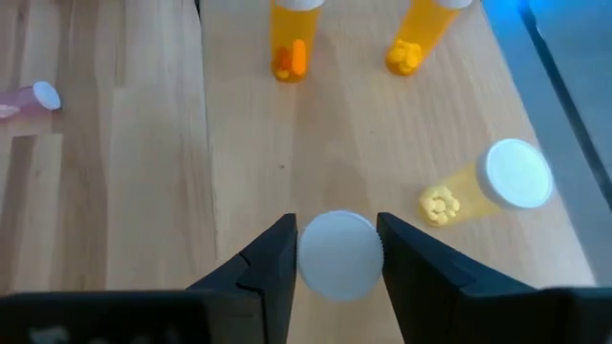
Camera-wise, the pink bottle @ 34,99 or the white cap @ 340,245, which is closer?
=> The white cap.
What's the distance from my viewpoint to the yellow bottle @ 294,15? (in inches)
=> 5.4 inches.
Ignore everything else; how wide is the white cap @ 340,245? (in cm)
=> 2.5 centimeters.
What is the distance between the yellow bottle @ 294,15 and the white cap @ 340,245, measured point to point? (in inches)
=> 4.1 inches.
